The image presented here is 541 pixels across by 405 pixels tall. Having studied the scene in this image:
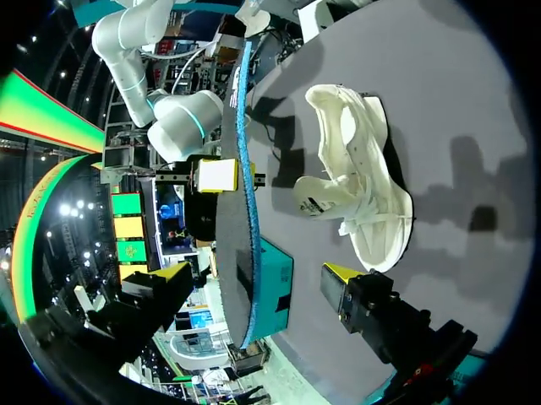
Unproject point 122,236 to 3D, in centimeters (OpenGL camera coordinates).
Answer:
(-545.3, -134.9, -520.0)

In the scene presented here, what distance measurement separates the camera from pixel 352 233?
23.9 centimetres

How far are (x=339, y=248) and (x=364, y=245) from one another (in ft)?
0.38

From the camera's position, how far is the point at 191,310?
197.00 inches

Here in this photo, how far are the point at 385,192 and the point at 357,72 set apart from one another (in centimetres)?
24.6

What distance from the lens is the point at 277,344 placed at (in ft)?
1.88

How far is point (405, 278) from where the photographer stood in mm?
195

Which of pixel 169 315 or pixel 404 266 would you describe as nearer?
pixel 169 315

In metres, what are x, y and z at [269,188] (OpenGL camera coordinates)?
(0.017, 0.043, -0.585)

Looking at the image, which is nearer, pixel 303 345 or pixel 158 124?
pixel 158 124

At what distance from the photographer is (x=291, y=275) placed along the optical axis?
48.2 cm

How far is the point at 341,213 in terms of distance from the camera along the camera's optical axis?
175 mm

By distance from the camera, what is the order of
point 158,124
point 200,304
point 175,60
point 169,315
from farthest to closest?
point 200,304 > point 175,60 > point 158,124 > point 169,315

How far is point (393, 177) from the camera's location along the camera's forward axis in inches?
8.70

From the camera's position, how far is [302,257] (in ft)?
1.45

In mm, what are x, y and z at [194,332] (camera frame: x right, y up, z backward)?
(-2088, -3949, -4051)

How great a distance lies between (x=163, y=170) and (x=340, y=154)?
0.25 m

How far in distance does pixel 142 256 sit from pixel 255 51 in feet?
24.52

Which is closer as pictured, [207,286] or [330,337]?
[330,337]

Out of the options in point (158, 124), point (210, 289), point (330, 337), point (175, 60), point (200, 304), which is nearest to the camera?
point (158, 124)

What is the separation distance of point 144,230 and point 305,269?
7003 millimetres

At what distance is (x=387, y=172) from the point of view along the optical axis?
0.583 feet

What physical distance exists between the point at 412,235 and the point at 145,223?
7142 mm
